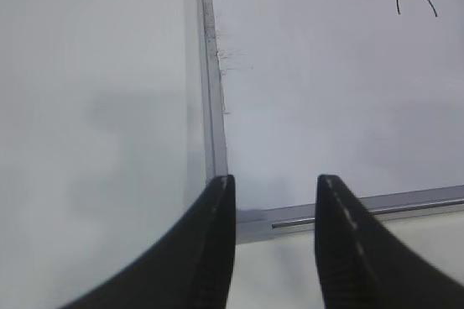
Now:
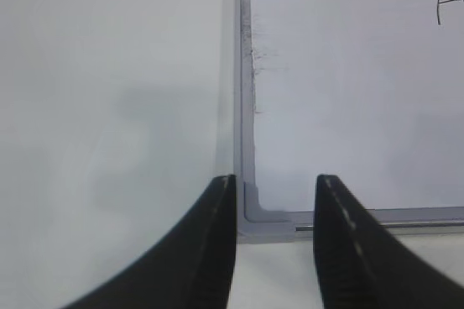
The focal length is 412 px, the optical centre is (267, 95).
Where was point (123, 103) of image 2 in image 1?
[88, 114]
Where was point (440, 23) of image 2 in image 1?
[399, 13]
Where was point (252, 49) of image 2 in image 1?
[218, 50]
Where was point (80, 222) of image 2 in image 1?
[51, 240]
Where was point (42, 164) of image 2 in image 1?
[6, 184]
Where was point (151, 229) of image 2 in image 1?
[125, 240]
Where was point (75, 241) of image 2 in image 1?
[47, 260]
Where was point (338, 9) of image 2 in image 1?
[301, 5]
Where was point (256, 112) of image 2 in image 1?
[225, 112]
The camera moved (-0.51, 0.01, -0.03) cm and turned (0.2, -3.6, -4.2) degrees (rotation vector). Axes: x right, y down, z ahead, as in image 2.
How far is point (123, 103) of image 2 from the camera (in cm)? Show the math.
Match in image 1: (88, 114)
Lens distortion: small
With the camera's turn undone = (88, 114) rotated by (-0.2, 3.6, 4.2) degrees = (117, 103)
Parallax in x = 117 - 123 = -6 px, too small to triangulate
Estimated depth: about 39.6 cm
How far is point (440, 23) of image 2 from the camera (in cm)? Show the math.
Match in image 1: (399, 13)
Lens distortion: small
With the camera's turn undone = (399, 13) rotated by (-0.2, 3.6, 4.2) degrees = (434, 24)
Parallax in x = 434 - 440 = -6 px, too small to triangulate
Estimated depth: about 46.3 cm
